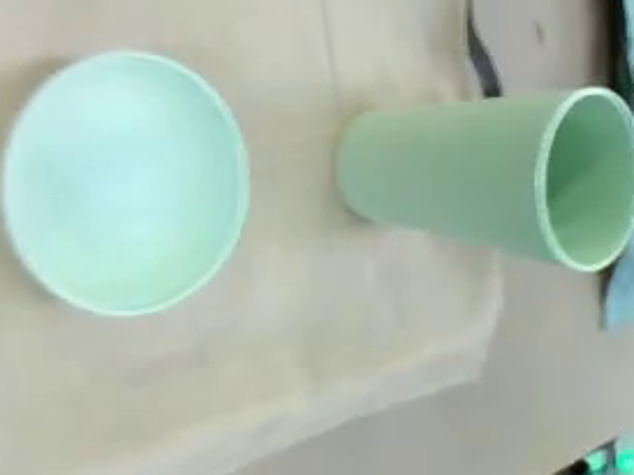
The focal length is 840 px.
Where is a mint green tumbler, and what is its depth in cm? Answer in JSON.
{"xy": [531, 177], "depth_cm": 36.3}
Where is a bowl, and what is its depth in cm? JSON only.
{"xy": [126, 184], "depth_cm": 37.9}
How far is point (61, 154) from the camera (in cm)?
36.2
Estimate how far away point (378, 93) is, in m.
0.497
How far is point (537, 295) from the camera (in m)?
0.638
